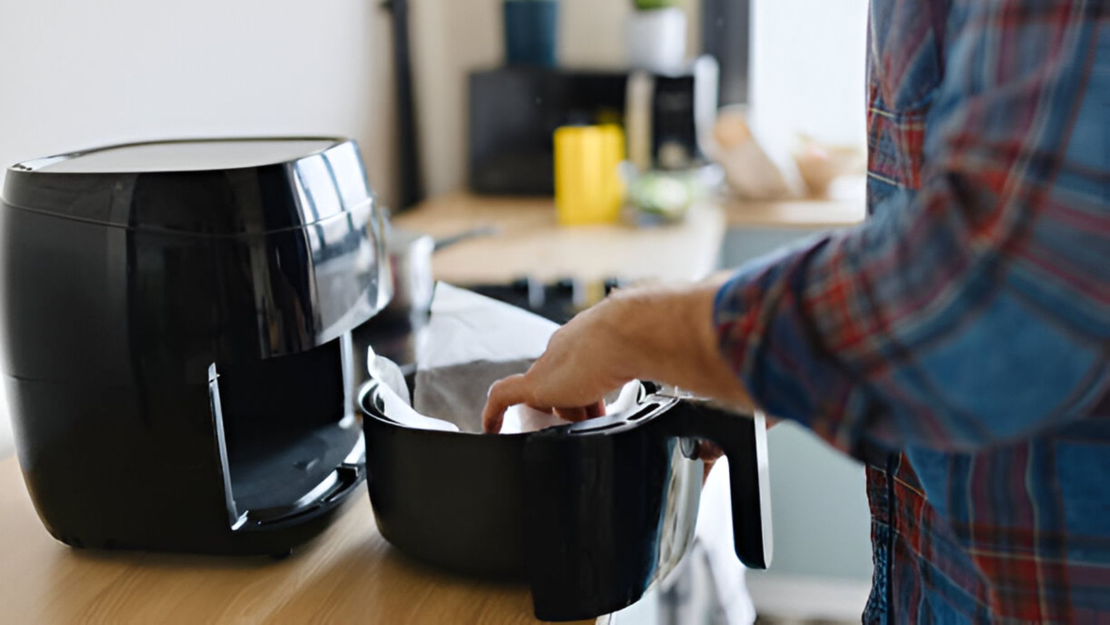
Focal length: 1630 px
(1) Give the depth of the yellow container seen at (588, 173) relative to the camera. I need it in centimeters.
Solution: 277.3 cm or so.
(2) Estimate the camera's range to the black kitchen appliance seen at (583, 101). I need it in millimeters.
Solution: Roughly 2969 mm from the viewpoint.
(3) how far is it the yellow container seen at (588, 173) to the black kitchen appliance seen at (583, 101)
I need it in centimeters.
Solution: That's roughly 24.6 cm.
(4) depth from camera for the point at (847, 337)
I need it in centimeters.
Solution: About 137.2 cm from the camera.
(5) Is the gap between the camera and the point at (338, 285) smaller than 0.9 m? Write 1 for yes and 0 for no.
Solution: 0
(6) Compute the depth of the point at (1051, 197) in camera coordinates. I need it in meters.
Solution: It's 1.325 m away.
